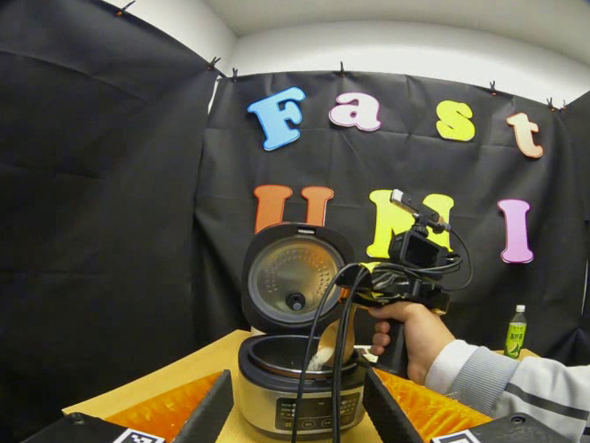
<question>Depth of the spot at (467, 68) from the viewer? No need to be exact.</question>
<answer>115 cm</answer>
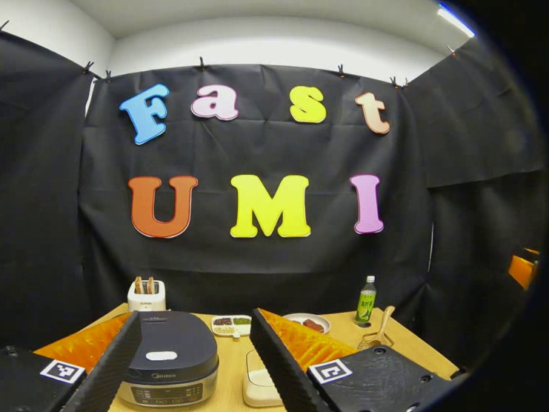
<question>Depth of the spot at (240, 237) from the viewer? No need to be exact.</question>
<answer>92 cm</answer>
